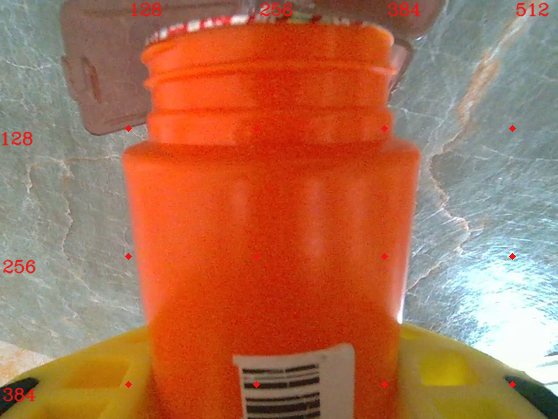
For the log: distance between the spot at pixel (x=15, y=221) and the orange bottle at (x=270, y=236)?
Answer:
22.4 centimetres
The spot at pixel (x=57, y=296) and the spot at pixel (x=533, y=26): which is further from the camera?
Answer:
the spot at pixel (x=57, y=296)
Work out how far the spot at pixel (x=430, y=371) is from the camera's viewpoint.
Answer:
6.9 centimetres
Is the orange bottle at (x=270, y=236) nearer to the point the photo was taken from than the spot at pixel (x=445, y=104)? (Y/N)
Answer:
Y
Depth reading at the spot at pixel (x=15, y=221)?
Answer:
20.8 centimetres
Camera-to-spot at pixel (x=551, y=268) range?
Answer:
15.3 centimetres
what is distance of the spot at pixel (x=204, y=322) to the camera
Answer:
5.5 centimetres
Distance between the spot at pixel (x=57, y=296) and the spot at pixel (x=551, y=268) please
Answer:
33.6 centimetres
